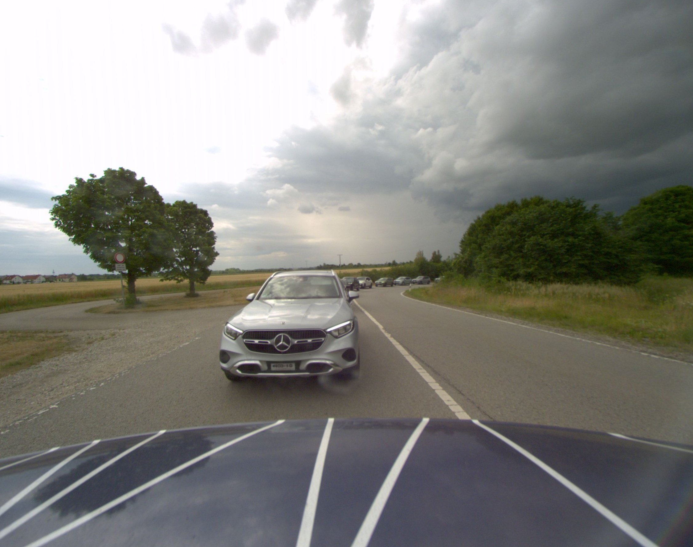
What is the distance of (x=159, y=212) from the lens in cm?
1804

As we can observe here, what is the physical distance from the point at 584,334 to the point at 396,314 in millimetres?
5864

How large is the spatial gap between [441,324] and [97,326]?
13.1 metres

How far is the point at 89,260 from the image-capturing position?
52.5 ft

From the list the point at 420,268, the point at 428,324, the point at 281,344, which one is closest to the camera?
the point at 281,344

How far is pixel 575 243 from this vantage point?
1785 centimetres

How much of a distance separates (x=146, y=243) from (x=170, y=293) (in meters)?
11.3

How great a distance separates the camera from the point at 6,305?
1870 cm

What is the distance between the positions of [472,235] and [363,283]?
14795 mm

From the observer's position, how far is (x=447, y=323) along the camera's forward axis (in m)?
9.63

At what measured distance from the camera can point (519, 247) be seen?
19.7 meters

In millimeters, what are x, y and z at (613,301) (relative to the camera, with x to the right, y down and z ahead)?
(12237, 1332, 13612)

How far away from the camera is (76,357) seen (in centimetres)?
636

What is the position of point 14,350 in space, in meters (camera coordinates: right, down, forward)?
(-8.89, 2.08, 6.98)

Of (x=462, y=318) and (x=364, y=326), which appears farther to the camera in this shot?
(x=462, y=318)

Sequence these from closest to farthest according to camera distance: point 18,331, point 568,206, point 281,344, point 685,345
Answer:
point 281,344 → point 685,345 → point 18,331 → point 568,206

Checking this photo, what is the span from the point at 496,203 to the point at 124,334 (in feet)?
111

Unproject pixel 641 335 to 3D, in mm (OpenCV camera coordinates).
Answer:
(7520, 1614, 7609)

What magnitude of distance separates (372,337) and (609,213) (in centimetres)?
2083

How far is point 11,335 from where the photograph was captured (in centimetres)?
922

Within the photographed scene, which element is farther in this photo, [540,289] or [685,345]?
[540,289]

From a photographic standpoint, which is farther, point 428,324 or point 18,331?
point 18,331

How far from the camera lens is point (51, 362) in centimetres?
590
